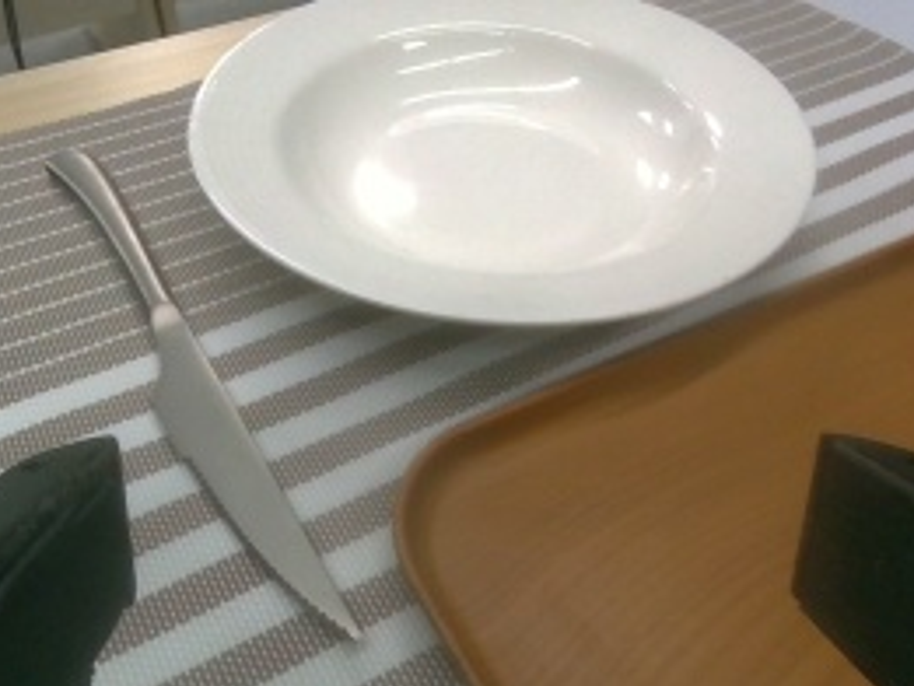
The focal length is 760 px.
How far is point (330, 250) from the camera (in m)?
0.23
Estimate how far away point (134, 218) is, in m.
0.28
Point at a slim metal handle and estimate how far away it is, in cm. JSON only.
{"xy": [71, 166], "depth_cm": 28.9}
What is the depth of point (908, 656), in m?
0.08
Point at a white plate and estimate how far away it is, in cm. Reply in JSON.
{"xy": [509, 162], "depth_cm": 29.1}
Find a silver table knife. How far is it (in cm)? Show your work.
Pixel: (211, 439)
Endpoints: (163, 420), (224, 386)
Apparent size = sqrt((224 - 163)^2 + (420 - 386)^2) = 70 px
Physical size ≈ 2.0 cm
Distance from the camera = focal length * physical size / apparent size = 760 * 2.0 / 70 = 21.7 cm
